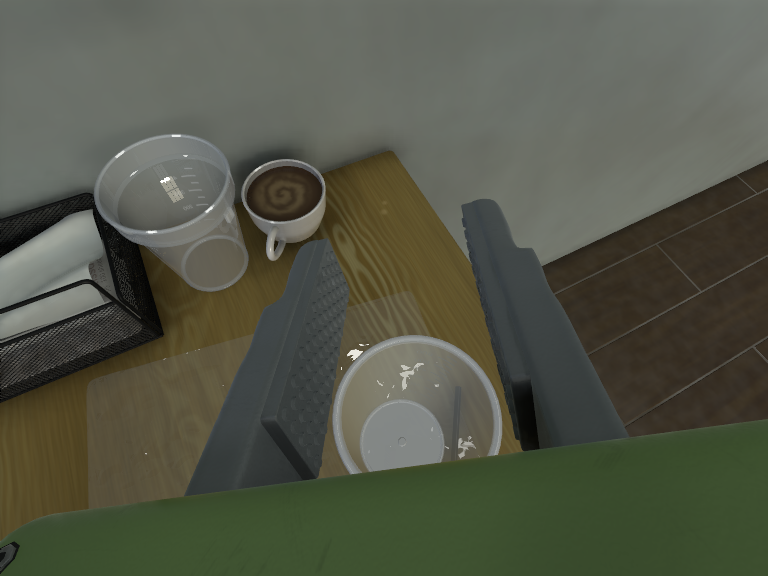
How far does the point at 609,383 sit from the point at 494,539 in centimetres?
132.4

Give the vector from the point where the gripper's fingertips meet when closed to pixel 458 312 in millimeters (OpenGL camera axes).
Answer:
(72, -45, -291)

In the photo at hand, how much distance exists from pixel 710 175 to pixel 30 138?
1.769m

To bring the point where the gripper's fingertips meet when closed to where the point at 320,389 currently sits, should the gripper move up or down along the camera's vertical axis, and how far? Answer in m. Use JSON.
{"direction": "down", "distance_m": 0.043}

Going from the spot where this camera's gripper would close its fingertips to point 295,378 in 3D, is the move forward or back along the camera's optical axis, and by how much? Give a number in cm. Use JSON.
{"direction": "back", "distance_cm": 5.7}

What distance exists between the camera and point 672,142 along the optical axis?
0.992m

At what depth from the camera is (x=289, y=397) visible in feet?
0.277

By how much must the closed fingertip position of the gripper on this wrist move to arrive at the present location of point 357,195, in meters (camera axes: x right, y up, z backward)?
(-0.038, 0.093, -0.358)

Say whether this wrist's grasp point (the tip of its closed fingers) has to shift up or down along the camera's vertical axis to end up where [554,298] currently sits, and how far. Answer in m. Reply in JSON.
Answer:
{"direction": "down", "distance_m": 0.021}

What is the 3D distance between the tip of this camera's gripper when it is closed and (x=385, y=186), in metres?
0.382

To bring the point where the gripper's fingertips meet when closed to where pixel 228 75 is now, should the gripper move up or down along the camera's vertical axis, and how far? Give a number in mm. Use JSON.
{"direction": "up", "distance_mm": 169}

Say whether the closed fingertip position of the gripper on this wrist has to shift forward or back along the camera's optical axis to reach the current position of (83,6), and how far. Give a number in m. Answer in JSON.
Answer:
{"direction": "forward", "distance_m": 0.137}

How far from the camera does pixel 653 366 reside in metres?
1.206

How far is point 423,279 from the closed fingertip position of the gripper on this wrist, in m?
0.310

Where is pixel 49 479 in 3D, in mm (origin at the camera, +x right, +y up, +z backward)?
(-283, -162, -351)

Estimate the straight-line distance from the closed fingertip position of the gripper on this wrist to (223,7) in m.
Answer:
0.296

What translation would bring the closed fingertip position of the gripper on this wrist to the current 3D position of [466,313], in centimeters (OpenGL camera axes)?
(8.1, -4.6, -29.1)

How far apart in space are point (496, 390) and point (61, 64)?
0.443 metres

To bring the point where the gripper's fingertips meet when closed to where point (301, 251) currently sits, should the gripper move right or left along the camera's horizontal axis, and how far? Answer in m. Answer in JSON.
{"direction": "left", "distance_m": 0.032}

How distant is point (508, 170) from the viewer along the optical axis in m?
0.736
